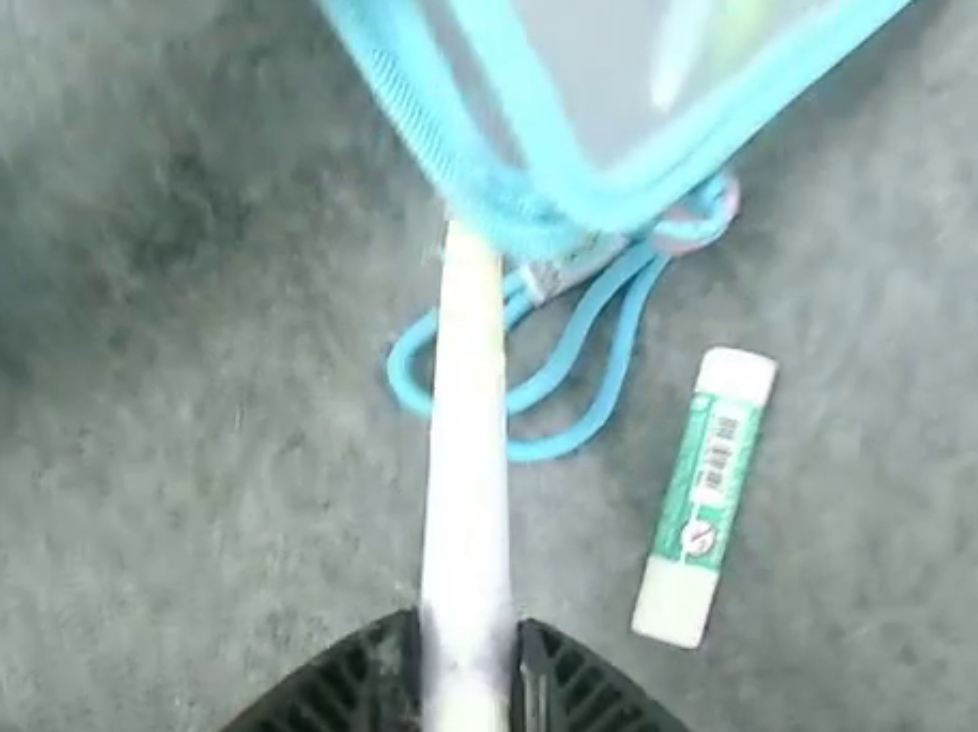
the glue stick or the white pen in front: The white pen.
the glue stick span across: 0.8 inches.
the glue stick maximum length: 3.3 inches.
Euclidean distance the glue stick @ (700, 497) to the white pen @ (467, 497): 4.9 inches.
